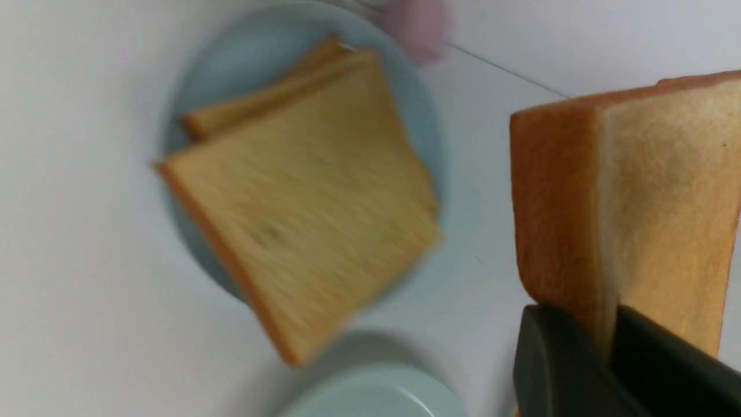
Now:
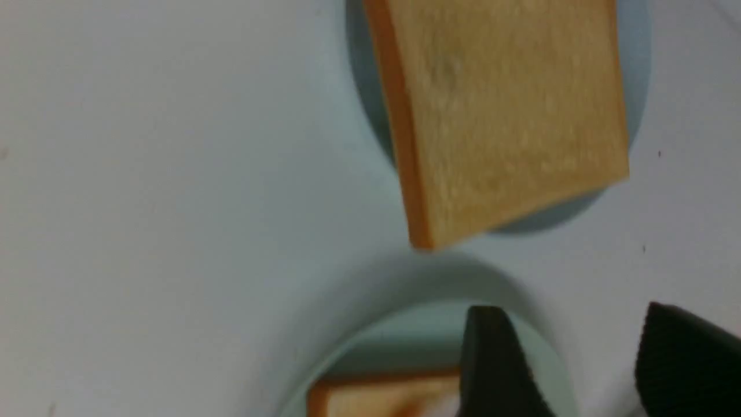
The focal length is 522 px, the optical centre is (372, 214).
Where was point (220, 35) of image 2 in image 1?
[75, 247]
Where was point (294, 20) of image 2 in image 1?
[141, 204]
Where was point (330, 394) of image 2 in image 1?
out of view
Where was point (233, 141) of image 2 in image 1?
[116, 335]
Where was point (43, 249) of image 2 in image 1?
out of view
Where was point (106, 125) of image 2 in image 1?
out of view
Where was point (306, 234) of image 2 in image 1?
[211, 386]
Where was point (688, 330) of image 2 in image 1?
on the gripper
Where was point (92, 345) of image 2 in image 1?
out of view
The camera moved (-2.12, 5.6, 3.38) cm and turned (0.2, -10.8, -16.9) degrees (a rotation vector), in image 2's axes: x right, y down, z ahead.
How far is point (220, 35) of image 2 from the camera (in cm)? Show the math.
Match in image 1: (75, 247)
Lens distortion: small
Without the rotation = (75, 247) rotated by (-0.2, 10.8, 16.9) degrees = (195, 179)
Disparity in y = 179 - 35 = 144 px
Pixels from centre = 179 - 214 = -35 px
Depth = (focal length × move down - pixels from centre × move ahead) / disparity = (522 × 5.6 - (-35) × 3.38) / 144 = (2923.2 - (-118.3)) / 144 = 3041.5 / 144 = 21.1 cm
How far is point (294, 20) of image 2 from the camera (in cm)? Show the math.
Match in image 1: (141, 204)
Lens distortion: small
Without the rotation = (141, 204) rotated by (-0.2, 10.8, 16.9) degrees = (261, 158)
Disparity in y = 158 - 20 = 138 px
Pixels from centre = 158 - 214 = -56 px
Depth = (focal length × move down - pixels from centre × move ahead) / disparity = (522 × 5.6 - (-56) × 3.38) / 138 = (2923.2 - (-189.28)) / 138 = 3112.48 / 138 = 22.6 cm
